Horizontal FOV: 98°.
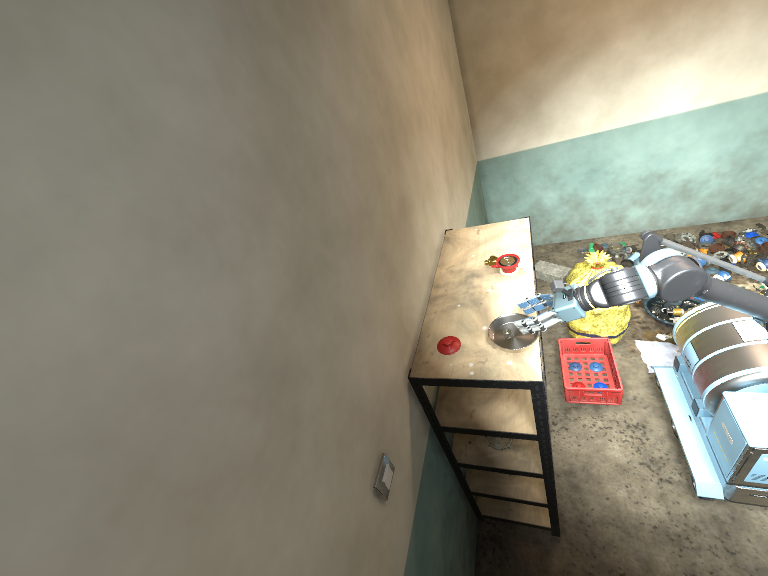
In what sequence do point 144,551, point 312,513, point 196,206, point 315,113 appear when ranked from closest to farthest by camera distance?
point 144,551 → point 196,206 → point 312,513 → point 315,113

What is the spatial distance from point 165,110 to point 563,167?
3181mm

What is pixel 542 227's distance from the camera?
10.836 feet

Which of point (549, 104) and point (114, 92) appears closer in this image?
point (114, 92)

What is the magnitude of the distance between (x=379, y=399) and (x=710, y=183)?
11.088ft

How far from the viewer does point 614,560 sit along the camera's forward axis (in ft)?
5.014

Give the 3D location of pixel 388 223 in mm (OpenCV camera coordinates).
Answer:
(14, -203, 1054)

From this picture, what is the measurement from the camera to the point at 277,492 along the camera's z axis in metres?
0.542

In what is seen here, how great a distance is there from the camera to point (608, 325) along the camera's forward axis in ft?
7.218

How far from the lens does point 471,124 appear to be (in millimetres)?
2866

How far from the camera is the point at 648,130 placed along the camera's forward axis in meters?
2.565

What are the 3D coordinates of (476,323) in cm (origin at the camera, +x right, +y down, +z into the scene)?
(32.2, 12.3, 116.2)

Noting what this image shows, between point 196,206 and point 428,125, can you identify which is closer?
point 196,206

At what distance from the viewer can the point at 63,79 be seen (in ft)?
1.096

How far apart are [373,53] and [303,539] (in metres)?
1.283

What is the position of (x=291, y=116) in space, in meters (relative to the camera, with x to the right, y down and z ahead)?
(-0.182, -0.338, 0.658)

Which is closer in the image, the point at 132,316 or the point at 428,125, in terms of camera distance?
the point at 132,316

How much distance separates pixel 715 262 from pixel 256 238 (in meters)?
1.078

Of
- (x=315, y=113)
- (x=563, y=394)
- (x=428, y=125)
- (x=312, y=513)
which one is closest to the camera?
(x=312, y=513)

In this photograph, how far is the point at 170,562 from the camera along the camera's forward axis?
0.386m

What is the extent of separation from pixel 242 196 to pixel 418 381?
783 millimetres

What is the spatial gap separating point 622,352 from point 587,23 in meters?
2.243

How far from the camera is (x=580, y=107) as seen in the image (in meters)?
2.584
